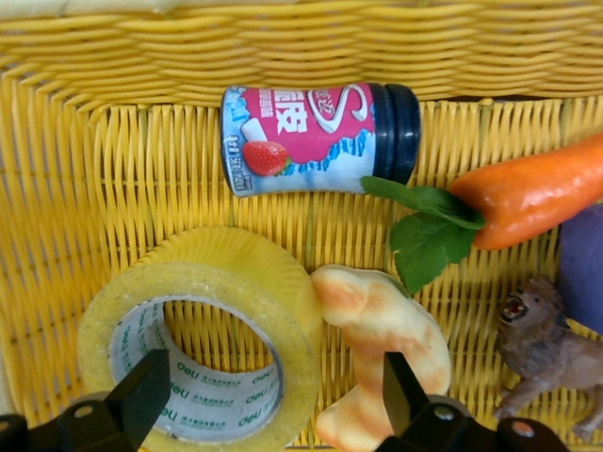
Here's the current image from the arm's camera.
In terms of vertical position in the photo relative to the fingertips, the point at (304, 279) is further up.
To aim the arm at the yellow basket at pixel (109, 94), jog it 8.1 centimeters to the left and 12.1 centimeters up.
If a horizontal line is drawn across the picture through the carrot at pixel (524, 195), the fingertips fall below it.
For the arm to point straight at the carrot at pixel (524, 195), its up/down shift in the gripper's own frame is 7.4 centimeters up.
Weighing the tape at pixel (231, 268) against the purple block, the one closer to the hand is the tape.
